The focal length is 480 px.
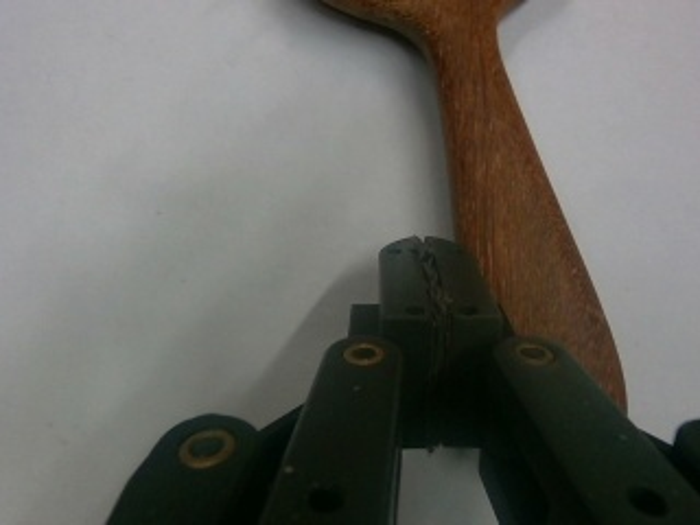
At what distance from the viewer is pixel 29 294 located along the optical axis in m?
0.11

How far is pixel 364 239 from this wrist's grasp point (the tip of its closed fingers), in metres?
0.02

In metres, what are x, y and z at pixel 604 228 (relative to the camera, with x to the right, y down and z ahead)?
(0.063, -0.008, 0.114)

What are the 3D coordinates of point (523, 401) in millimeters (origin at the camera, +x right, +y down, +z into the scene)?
(23, 18, 60)

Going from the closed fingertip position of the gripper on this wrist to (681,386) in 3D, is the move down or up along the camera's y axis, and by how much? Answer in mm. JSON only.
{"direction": "down", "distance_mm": 21}

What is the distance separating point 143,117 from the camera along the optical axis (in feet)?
0.41

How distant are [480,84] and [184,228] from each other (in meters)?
0.07

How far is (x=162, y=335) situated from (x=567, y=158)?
0.11m

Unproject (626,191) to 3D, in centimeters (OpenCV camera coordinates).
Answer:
(7.0, -1.8, 11.6)

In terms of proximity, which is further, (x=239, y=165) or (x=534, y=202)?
(x=239, y=165)

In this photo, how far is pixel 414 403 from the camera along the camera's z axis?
77 mm

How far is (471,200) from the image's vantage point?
3.70 inches

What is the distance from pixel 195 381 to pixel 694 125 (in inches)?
5.57

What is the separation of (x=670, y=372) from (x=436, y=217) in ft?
0.22

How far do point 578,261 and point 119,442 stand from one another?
0.10 m

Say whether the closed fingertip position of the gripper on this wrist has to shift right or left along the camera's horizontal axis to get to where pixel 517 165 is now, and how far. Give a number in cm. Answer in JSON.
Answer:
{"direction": "right", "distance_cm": 1.8}

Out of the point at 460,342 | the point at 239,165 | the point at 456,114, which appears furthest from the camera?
the point at 239,165

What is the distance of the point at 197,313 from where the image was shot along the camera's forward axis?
0.11 meters

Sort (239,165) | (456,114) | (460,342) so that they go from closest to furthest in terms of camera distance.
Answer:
(460,342) < (456,114) < (239,165)

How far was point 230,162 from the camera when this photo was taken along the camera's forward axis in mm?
121

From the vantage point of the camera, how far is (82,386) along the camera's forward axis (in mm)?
109

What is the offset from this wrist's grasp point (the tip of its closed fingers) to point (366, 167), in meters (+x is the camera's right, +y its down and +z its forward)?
(-0.012, -0.031, 0.007)

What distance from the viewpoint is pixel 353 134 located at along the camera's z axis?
122 millimetres

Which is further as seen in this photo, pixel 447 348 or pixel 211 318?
pixel 211 318

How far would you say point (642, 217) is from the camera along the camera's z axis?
11.5 cm

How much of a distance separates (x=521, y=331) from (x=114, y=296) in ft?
0.30
